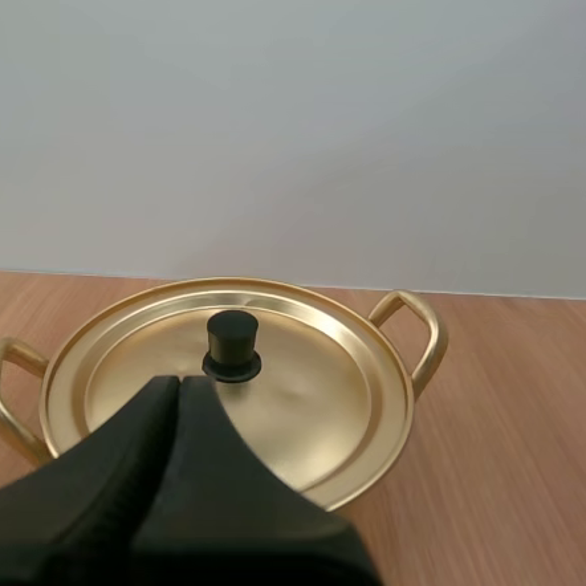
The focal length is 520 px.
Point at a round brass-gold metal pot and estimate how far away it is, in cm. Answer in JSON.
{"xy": [100, 381], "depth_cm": 24.2}
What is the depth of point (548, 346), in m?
0.376
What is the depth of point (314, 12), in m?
0.342
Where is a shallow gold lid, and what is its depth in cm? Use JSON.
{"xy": [336, 394], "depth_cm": 23.4}
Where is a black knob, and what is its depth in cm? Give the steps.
Pixel: (232, 345)
Endpoints: (232, 310), (232, 382)
Size in pixels = 382 - 310 = 72 px
Actual size: about 3.2 cm
Distance from the camera = focal length * actual size / size in pixels = 520 * 3.2 / 72 = 23.1 cm
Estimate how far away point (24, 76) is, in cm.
37.7
